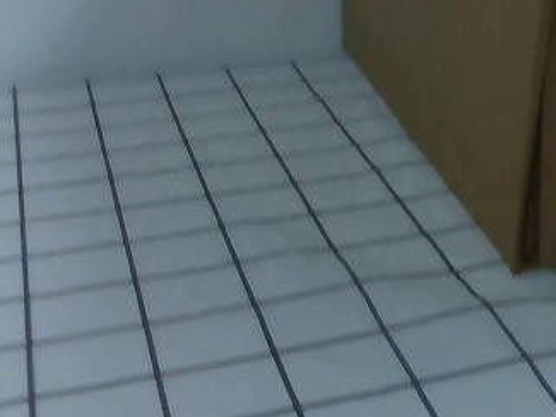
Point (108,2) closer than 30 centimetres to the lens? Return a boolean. False
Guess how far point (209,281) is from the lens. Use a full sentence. In camera coordinates, point (209,281) has a depth of 49.7 centimetres.
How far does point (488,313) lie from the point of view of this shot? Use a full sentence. In camera coordinates, point (488,313) has a depth of 46.3 centimetres.
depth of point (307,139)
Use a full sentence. Relative to the camera, point (307,139) sits at a depth of 64.5 centimetres.
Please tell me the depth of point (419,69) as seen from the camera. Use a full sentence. The camera sees point (419,69) at a depth of 60.0 centimetres.
